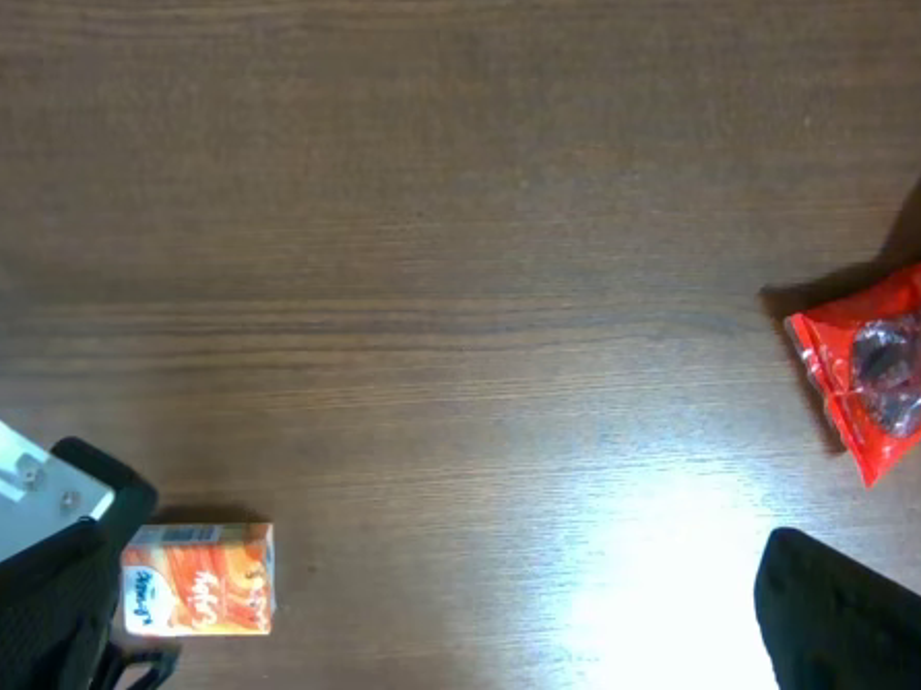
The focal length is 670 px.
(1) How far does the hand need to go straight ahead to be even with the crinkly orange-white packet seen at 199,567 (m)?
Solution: 0.183
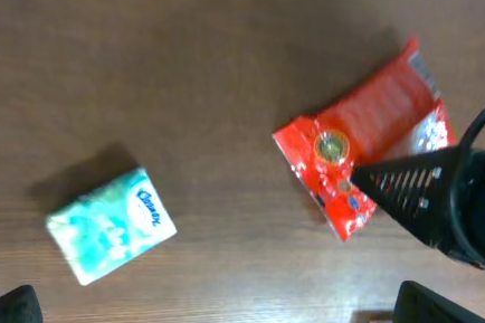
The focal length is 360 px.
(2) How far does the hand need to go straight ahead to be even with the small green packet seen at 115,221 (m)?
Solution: 0.136
